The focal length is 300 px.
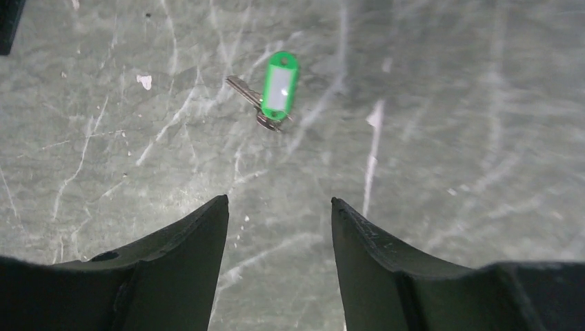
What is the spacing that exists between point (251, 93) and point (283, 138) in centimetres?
4.3

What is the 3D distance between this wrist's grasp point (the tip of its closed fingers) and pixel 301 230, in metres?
0.120

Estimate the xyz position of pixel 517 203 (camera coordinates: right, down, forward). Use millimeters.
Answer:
(189, 30, 246)

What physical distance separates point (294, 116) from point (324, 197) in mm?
73

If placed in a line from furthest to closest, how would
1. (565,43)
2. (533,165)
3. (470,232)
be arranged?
(470,232)
(533,165)
(565,43)

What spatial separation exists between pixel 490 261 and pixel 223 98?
27.2 cm

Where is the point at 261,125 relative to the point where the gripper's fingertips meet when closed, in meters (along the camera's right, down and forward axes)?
(-0.018, -0.050, 0.084)

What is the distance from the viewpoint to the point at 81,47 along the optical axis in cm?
21.9

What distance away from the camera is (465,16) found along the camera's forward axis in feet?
0.667

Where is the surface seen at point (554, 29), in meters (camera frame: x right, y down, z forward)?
(0.182, -0.095, 0.204)

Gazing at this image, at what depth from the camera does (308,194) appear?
25.1cm

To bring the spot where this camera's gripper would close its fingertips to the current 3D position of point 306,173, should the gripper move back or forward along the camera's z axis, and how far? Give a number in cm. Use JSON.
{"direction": "forward", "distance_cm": 9.5}

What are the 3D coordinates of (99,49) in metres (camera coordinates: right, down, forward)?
(-0.143, -0.088, 0.219)

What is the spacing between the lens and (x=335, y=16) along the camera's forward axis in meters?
0.207

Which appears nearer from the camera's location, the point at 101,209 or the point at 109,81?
the point at 109,81

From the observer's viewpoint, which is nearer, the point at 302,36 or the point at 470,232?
the point at 302,36

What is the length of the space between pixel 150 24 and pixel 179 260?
195 millimetres

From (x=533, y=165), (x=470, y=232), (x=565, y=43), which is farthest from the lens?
(x=470, y=232)

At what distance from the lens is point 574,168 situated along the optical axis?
9.24 inches

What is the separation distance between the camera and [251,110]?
0.754 feet

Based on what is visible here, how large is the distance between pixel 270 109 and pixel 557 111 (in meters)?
0.216

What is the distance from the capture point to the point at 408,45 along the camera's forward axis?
211 mm

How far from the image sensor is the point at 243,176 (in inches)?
9.75

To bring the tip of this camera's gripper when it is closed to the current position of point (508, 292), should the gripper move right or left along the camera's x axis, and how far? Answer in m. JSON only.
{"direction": "right", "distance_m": 0.031}

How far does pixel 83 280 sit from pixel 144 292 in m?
0.021

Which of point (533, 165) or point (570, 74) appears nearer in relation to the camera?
point (570, 74)

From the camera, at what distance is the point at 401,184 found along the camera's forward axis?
9.64 inches
